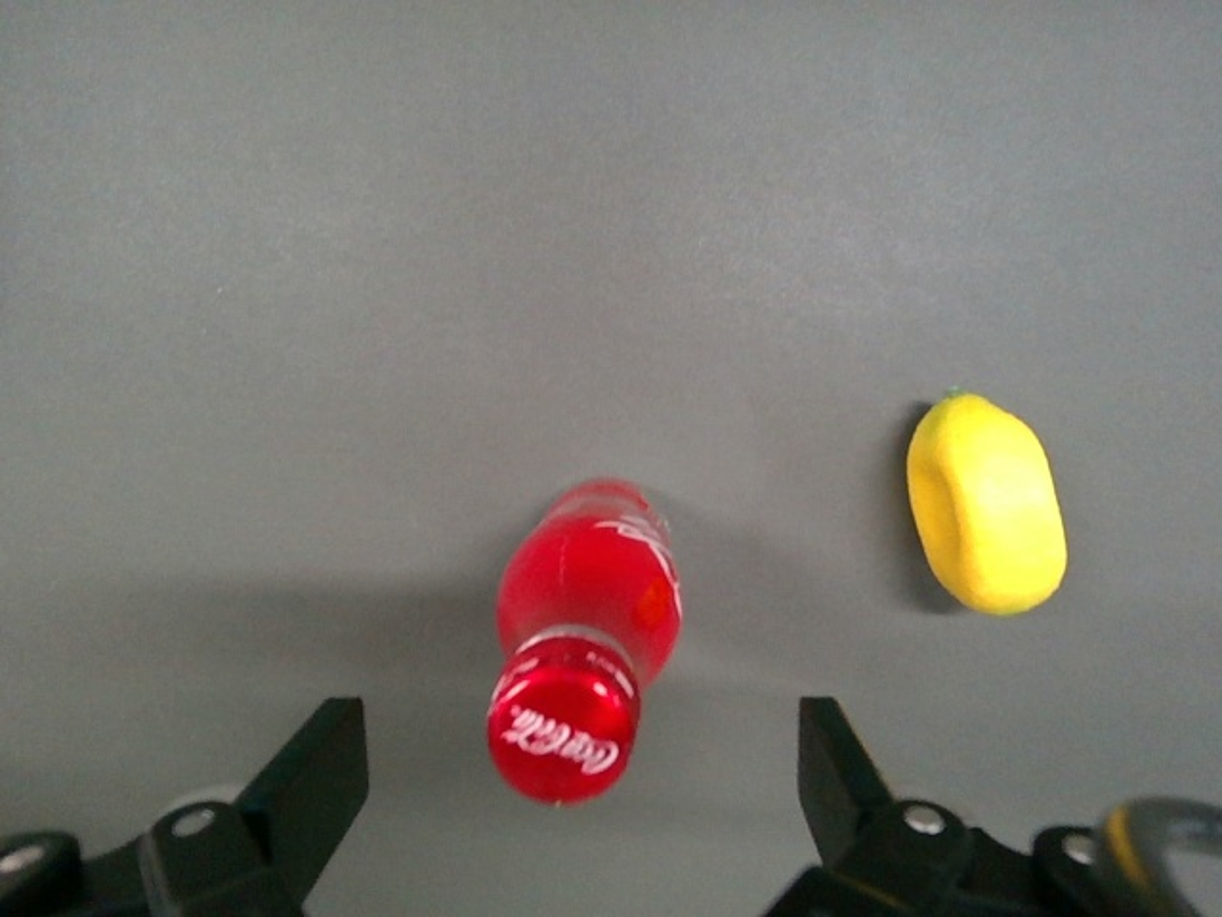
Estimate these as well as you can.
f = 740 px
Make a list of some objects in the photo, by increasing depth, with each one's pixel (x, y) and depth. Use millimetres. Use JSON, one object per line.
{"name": "red coca-cola bottle", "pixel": [589, 610], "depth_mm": 149}
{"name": "yellow mango", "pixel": [980, 484], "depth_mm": 273}

